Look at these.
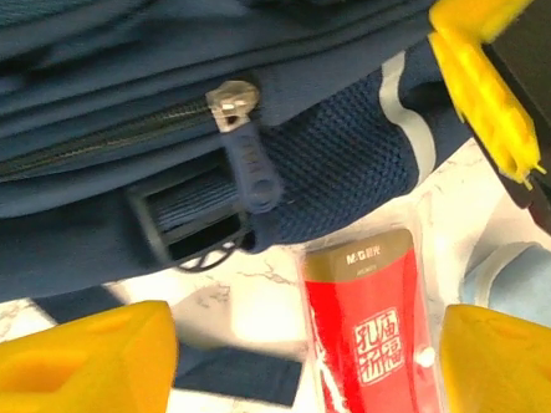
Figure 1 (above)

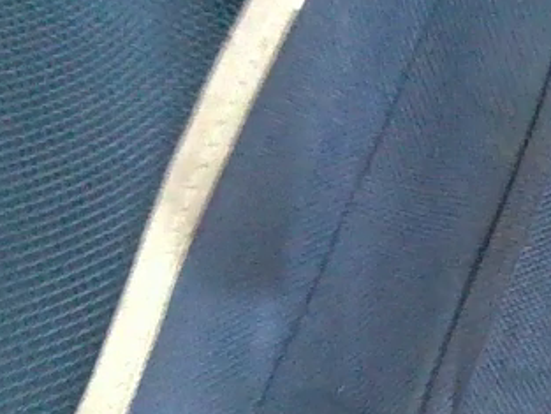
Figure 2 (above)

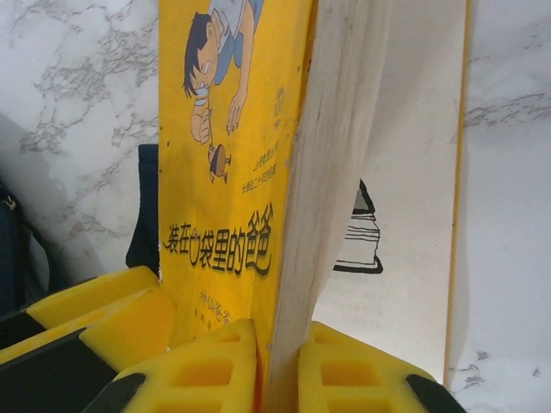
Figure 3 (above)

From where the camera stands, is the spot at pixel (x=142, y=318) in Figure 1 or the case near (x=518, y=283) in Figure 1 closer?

The spot at pixel (x=142, y=318) in Figure 1

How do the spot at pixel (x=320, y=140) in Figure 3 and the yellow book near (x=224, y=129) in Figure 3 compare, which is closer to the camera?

The spot at pixel (x=320, y=140) in Figure 3

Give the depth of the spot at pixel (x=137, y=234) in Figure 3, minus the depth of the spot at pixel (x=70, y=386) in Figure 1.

13.8 centimetres

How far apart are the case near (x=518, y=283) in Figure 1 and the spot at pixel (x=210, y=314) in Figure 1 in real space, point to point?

19.0 centimetres

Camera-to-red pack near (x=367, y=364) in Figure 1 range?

27.3 centimetres

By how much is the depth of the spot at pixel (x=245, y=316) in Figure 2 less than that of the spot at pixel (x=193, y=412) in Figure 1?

9.9 centimetres

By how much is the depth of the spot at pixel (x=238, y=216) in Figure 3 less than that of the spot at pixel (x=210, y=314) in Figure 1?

13.3 centimetres

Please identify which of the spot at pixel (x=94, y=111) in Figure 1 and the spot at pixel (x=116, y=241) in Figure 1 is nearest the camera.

The spot at pixel (x=94, y=111) in Figure 1

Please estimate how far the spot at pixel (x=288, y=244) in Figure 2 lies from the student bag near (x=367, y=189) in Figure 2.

2.0 centimetres

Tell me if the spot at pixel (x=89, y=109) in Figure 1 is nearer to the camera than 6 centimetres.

No

